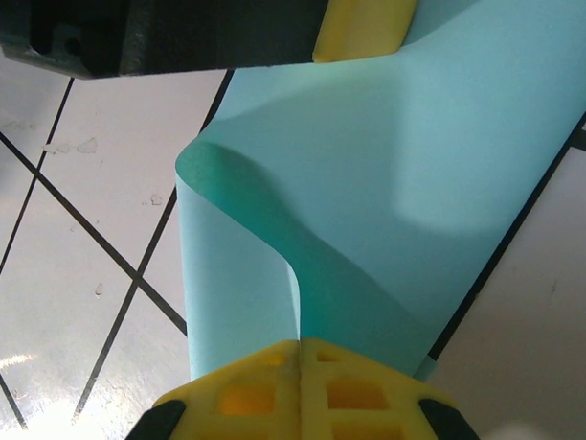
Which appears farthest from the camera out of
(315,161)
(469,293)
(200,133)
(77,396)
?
(77,396)

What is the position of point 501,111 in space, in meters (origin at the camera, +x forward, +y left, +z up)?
(0.087, -0.048, 0.025)

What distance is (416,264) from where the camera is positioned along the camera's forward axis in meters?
0.09

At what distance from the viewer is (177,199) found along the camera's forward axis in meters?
0.14

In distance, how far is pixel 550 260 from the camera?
7.9 centimetres

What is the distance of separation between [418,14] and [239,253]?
83mm

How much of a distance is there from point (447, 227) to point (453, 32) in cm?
4.9

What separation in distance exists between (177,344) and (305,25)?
0.358ft

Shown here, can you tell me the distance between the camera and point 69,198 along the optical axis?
0.579 feet

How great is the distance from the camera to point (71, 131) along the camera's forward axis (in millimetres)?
182

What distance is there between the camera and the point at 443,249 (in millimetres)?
90

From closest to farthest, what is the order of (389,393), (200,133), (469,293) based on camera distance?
(389,393) → (469,293) → (200,133)

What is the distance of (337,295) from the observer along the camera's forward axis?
0.10 metres

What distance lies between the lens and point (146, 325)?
14.1 cm

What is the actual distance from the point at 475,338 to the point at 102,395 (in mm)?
141

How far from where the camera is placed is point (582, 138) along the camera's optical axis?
0.258 feet

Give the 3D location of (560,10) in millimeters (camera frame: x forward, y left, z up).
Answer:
(83, -59, 46)

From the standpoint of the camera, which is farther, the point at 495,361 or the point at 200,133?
the point at 200,133

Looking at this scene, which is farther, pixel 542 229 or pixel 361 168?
pixel 361 168

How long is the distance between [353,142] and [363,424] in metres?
0.07

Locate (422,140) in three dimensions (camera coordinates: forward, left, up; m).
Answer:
(0.096, -0.033, 0.020)

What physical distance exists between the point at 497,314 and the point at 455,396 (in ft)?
0.07
